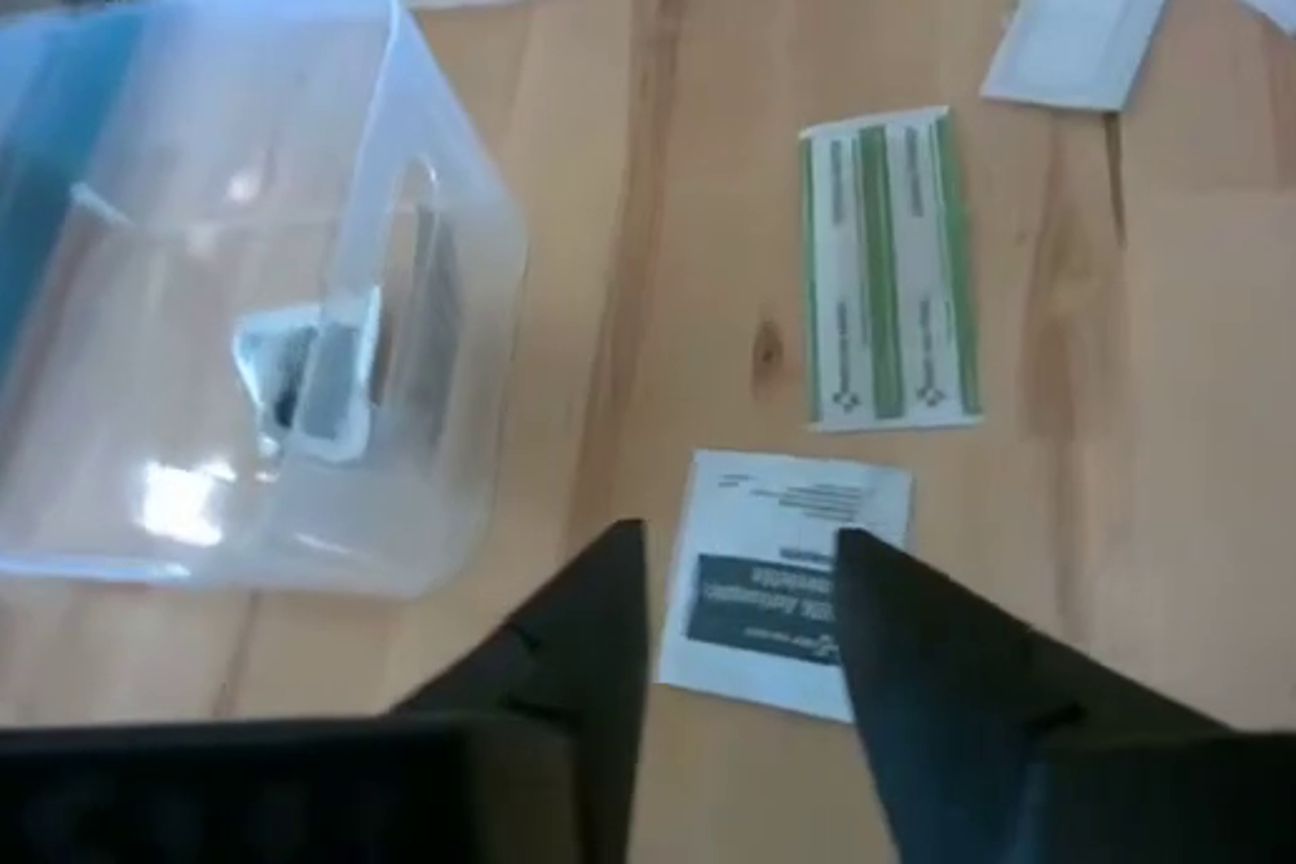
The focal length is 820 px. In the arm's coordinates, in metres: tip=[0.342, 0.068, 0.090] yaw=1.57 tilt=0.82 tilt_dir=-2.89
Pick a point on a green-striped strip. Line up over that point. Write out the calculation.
Green-striped strip: pixel (890, 267)
Going straight down, the gripper lands at: (819, 654)
Gap right in the picture ≈ 0.027 m
Gap up in the picture ≈ 0.093 m
Picture right, in the arm's axes = (cos(yaw), sin(yaw)) = (cos(1.57), sin(1.57)) = (0.001, 1.000)
Picture up, in the arm's axes = (-sin(yaw), cos(yaw)) = (-1.000, 0.001)
Move = gap right * picture right + gap up * picture up = 0.027 * (0.001, 1.000) + 0.093 * (-1.000, 0.001) = (-0.093, 0.027) m
Target = tip + move = (0.342, 0.068) + (-0.093, 0.027) = (0.249, 0.095) m
Length of the move = sqrt((-0.093)^2 + 0.027^2) = 0.097 m
Lined up before moving (within 0.02 m)? 0.097 >= 0.02, so no
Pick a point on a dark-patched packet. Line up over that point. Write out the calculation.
Dark-patched packet: pixel (330, 375)
Going straight down, the gripper lands at: (819, 654)
Gap right in the picture ≈ -0.079 m
Gap up in the picture ≈ 0.042 m
Picture right, in the arm's axes = (cos(yaw), sin(yaw)) = (cos(1.57), sin(1.57)) = (0.001, 1.000)
Picture up, in the arm's axes = (-sin(yaw), cos(yaw)) = (-1.000, 0.001)
Move = gap right * picture right + gap up * picture up = -0.079 * (0.001, 1.000) + 0.042 * (-1.000, 0.001) = (-0.042, -0.079) m
Target = tip + move = (0.342, 0.068) + (-0.042, -0.079) = (0.300, -0.011) m
Length of the move = sqrt((-0.042)^2 + (-0.079)^2) = 0.089 m
Lined up before moving (within 0.02 m)? 0.089 >= 0.02, so no
